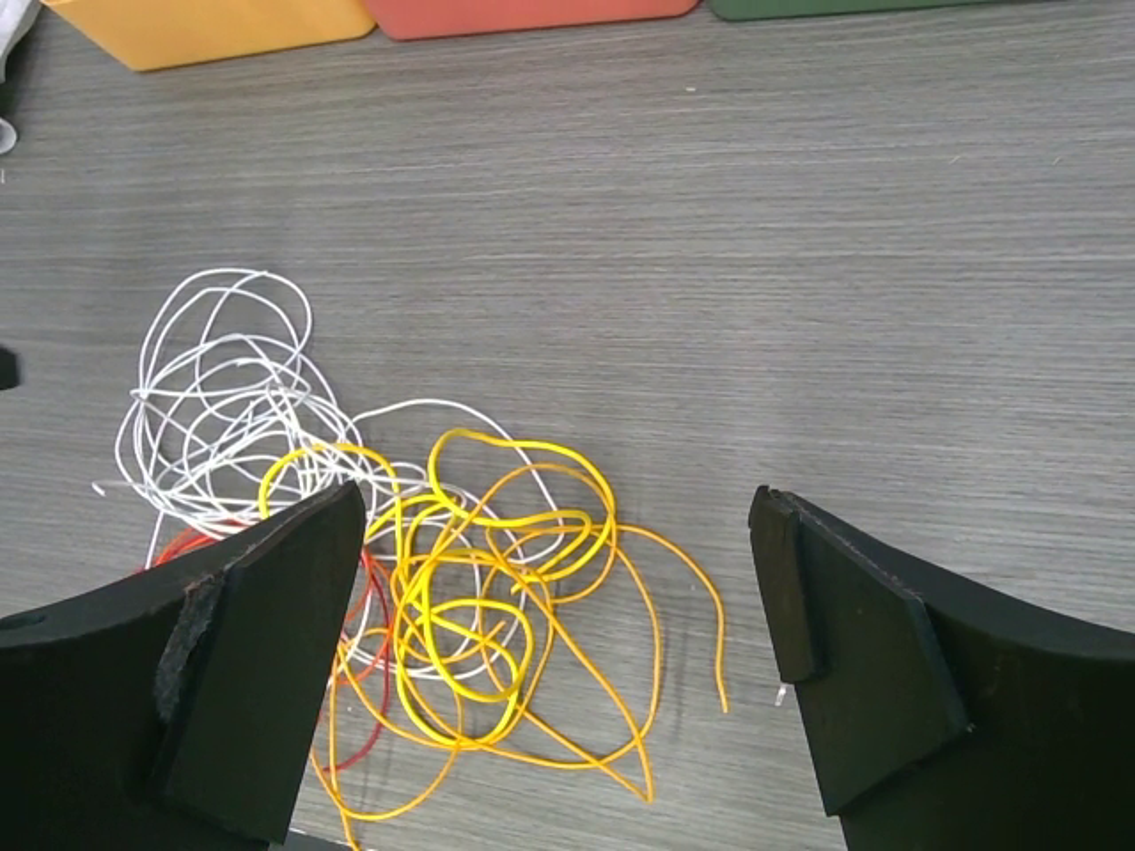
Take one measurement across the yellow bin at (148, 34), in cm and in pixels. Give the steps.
Physical span ~ 16.1 cm
Edge pixels: (87, 35), (360, 35)
Span in pixels = 360 - 87 = 273 px
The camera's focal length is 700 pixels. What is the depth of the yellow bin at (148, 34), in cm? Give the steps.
Distance from the camera = focal length * physical span / span in pixels = 700 * 16.1 / 273 = 41.3 cm
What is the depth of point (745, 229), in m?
0.317
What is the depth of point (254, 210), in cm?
38.9
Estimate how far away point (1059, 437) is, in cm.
27.0
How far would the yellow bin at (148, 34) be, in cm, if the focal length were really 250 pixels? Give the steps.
Distance from the camera = focal length * physical span / span in pixels = 250 * 16.1 / 273 = 14.7 cm
